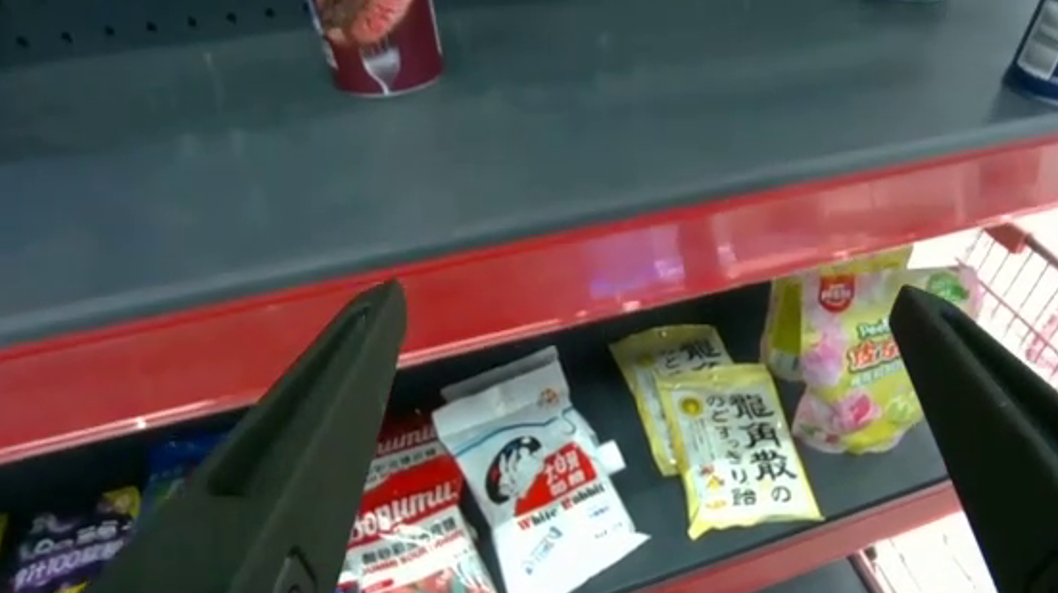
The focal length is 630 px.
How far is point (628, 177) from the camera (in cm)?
27.6
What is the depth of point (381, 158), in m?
0.297
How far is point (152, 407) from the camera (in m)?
0.233
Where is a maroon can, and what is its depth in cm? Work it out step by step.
Position in the image: (373, 16)
Opposite edges: (319, 36), (436, 36)
Span in pixels = 436 − 319 = 117 px
True span ≈ 6.2 cm
Distance from the camera = focal length × true span ÷ span in pixels = 630 × 6.2 ÷ 117 = 33.4 cm
